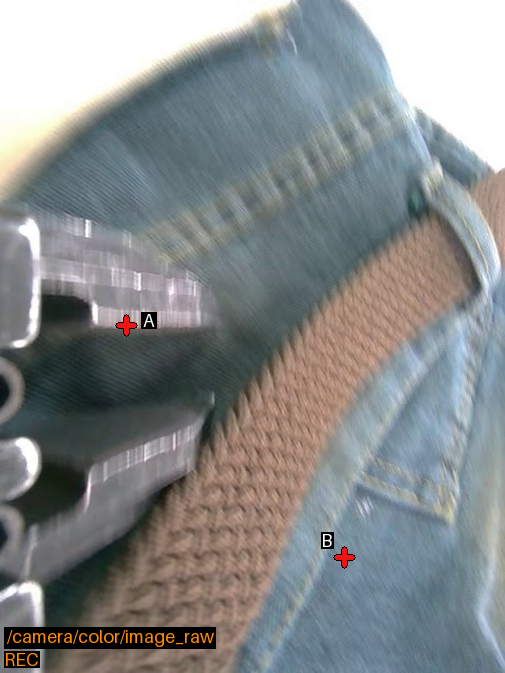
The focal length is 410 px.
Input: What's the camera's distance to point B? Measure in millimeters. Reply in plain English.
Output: Close to 117 millimeters.
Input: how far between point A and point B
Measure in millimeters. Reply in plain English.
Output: roughly 96 millimeters
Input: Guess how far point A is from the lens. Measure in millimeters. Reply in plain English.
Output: Depth: 63 millimeters.
